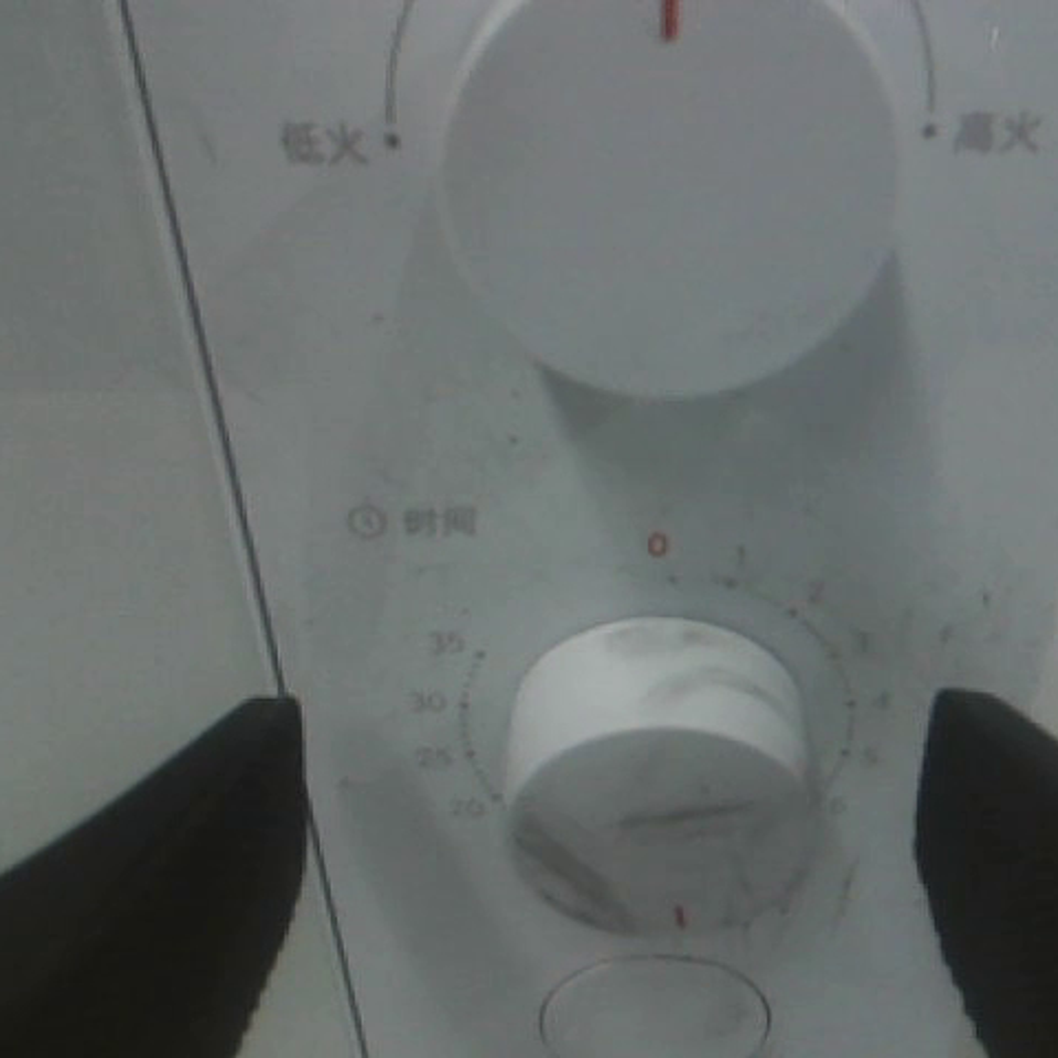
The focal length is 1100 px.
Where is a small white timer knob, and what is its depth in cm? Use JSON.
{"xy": [657, 761], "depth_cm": 11.9}
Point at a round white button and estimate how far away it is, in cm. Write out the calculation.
Pixel: (655, 1017)
Edges: (545, 1006), (765, 1006)
Size in the image = 765 - 545 = 220 px
Physical size: about 3.4 cm
Depth = focal length * physical size / size in the image = 1100 * 3.4 / 220 = 17.0 cm
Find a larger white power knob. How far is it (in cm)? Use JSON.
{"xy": [668, 186], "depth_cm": 8.6}
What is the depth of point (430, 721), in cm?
13.8
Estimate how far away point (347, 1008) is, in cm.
17.0
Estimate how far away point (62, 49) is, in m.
0.098
